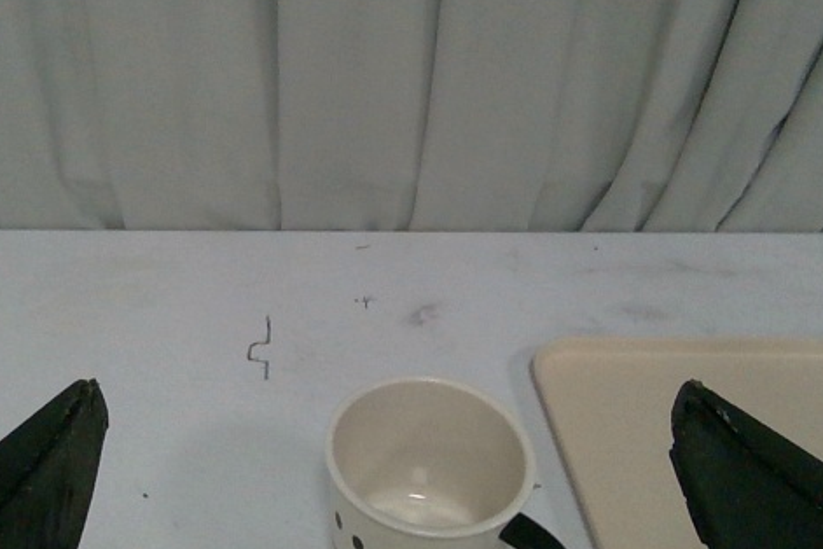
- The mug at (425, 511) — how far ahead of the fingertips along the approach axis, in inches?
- around 7.0in
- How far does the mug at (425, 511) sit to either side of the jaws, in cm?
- 5.5cm right
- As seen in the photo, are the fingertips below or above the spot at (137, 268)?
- below
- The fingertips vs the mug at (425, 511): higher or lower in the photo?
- higher
